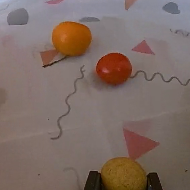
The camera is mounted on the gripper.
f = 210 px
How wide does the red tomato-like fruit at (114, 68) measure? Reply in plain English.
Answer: roughly 3.0 centimetres
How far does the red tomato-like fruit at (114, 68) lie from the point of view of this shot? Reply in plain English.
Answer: I'd say 16.5 centimetres.
